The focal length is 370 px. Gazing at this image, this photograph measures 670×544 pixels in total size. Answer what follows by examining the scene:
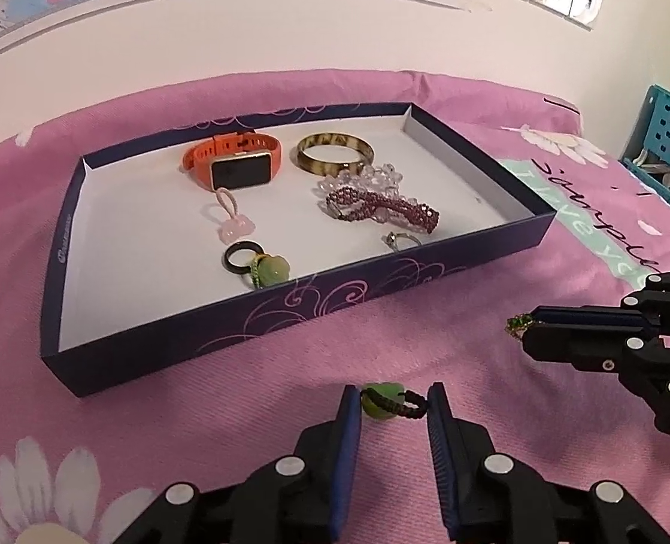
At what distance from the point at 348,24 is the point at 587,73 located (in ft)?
1.512

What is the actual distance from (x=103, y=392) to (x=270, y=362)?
8.2 cm

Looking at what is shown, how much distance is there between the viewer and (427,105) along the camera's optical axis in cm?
40.5

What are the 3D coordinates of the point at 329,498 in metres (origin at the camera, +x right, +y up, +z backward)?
(-0.003, -0.049, -0.070)

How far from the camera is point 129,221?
0.215 m

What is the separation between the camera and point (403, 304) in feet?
0.612

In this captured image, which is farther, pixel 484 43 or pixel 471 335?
pixel 484 43

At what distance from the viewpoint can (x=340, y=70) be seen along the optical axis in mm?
356

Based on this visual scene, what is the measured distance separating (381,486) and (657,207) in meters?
0.468

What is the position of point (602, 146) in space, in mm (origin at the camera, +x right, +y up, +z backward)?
(584, 302, -636)

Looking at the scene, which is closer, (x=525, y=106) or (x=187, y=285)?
(x=187, y=285)

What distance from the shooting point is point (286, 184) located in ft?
0.832

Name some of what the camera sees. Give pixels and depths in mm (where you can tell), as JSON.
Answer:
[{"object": "silver ring", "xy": [402, 240]}, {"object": "dark blue tray", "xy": [293, 311], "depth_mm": 163}, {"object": "maroon bead bracelet", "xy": [379, 201]}, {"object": "mottled bangle", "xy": [333, 154]}, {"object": "orange watch", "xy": [236, 158], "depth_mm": 231}, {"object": "green bead", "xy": [260, 264], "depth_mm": 183}]

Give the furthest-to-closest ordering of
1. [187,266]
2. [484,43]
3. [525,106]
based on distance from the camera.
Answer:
[525,106] → [484,43] → [187,266]

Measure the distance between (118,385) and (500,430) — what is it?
0.562ft

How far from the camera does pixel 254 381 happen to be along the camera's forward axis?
150 mm

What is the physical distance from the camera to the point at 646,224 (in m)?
0.291

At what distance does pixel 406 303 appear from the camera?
187mm
